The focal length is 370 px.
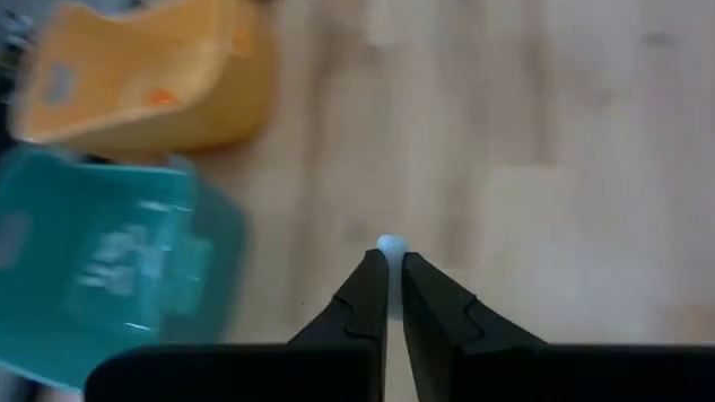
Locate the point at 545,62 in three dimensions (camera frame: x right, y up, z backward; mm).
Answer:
(126, 93, -243)

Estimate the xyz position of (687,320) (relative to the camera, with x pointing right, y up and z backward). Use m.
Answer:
(0.166, -0.060, -0.180)

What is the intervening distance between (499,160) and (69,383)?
11.43 inches

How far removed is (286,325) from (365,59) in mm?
213

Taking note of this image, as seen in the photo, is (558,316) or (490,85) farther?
(490,85)

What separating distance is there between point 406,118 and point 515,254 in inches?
4.77

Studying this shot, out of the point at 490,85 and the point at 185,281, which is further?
the point at 490,85

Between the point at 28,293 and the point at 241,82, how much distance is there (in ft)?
0.835

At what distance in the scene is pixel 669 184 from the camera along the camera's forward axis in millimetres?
199

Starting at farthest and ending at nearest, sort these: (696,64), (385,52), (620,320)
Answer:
(385,52) > (696,64) > (620,320)

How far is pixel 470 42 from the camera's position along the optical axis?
267 mm

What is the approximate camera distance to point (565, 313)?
0.200 m

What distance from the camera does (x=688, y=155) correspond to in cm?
20.0

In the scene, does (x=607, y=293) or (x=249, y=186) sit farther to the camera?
(x=249, y=186)

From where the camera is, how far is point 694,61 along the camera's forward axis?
0.212 metres

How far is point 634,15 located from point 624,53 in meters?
0.028

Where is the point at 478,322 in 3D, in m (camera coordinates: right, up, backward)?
(0.022, -0.022, -0.065)

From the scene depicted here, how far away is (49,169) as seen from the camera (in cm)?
30.3

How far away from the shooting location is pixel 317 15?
0.328 meters

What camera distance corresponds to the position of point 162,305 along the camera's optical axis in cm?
20.2

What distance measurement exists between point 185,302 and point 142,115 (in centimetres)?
13.0

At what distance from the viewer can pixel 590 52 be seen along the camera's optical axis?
23.4 centimetres

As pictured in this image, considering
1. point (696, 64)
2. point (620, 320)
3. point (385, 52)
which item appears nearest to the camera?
point (620, 320)
